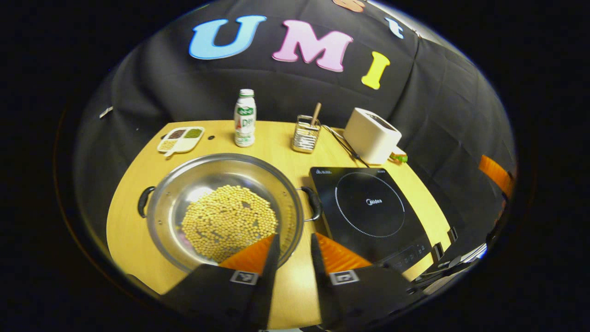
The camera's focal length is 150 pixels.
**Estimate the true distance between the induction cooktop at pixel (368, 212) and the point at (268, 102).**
0.641m

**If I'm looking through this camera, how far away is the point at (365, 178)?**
0.357m

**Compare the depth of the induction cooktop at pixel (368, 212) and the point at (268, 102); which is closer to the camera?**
the induction cooktop at pixel (368, 212)

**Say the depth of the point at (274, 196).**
0.305m

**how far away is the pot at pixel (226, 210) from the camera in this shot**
0.272m

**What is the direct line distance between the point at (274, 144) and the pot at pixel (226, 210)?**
0.317m

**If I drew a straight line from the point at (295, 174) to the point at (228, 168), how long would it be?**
0.180m

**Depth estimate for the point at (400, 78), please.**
0.586m

